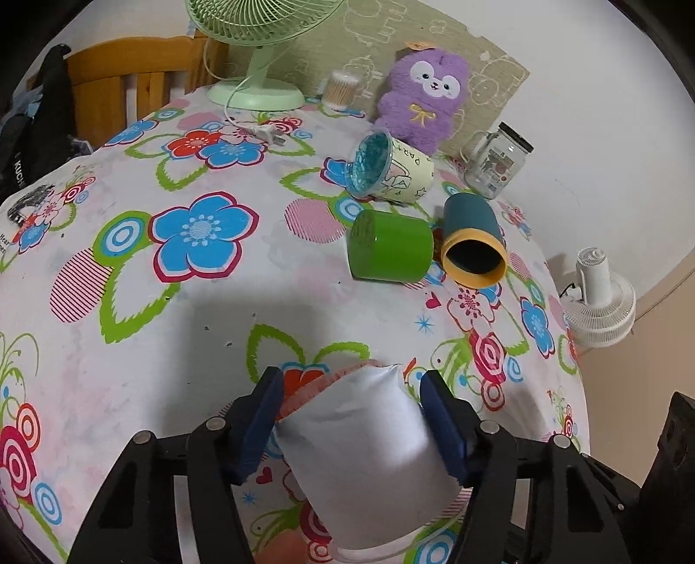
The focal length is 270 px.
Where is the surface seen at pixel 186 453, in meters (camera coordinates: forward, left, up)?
(0.058, 0.047, -0.043)

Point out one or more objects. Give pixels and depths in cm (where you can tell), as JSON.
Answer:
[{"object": "printed party cup", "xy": [391, 169], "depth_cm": 21.9}, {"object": "green cup", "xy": [391, 251], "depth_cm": 17.1}, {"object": "white paper cup", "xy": [369, 452], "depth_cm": 9.1}, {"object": "glass jar", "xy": [495, 161]}]

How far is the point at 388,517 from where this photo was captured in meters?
0.079

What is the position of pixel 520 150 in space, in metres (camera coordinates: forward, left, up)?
(0.327, -0.286, 0.257)

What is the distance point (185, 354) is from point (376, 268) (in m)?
0.131

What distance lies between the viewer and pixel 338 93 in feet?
1.223

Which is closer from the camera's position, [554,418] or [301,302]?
[301,302]

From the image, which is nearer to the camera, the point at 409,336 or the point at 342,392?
the point at 342,392

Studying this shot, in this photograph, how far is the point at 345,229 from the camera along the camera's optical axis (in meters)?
0.224

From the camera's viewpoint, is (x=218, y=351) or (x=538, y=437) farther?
(x=538, y=437)

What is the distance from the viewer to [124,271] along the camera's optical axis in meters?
0.132

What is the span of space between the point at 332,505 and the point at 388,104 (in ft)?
1.622

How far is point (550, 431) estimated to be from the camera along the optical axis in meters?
0.196

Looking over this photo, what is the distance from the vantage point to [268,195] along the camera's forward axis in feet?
0.703

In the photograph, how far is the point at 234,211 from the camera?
19.2 centimetres

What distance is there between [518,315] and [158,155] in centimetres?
43.7

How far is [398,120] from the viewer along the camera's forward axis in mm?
357

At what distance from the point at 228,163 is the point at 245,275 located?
0.461ft
